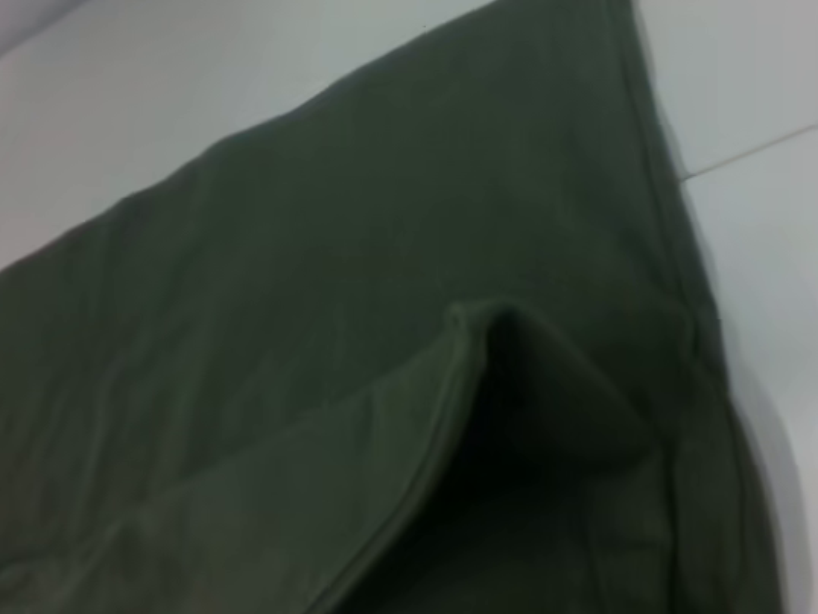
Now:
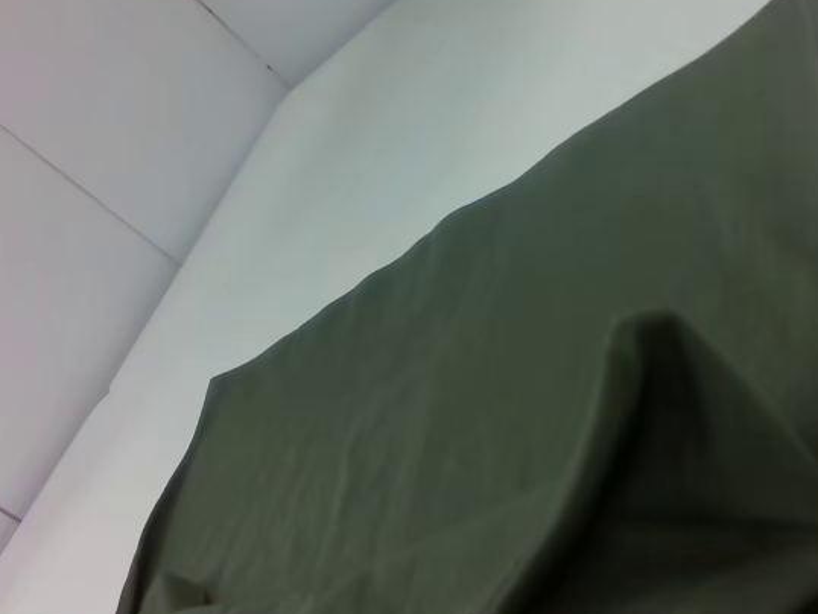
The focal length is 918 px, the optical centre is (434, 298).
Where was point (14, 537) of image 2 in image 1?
out of view
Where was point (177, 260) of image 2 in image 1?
out of view
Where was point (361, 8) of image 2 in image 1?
out of view
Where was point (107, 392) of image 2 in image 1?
out of view
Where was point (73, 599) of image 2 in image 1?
out of view
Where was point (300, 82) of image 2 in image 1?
out of view
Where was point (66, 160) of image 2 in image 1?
out of view
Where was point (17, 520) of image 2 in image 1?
out of view
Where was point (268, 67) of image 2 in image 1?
out of view
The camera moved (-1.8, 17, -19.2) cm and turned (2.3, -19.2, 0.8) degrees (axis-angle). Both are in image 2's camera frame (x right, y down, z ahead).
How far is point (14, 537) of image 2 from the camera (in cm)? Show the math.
Same point in image 1: out of view, so can't triangulate
Estimated depth ≈ 96.3 cm
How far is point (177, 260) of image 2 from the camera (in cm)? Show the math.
Same point in image 1: out of view, so can't triangulate
Estimated depth ≈ 123.5 cm
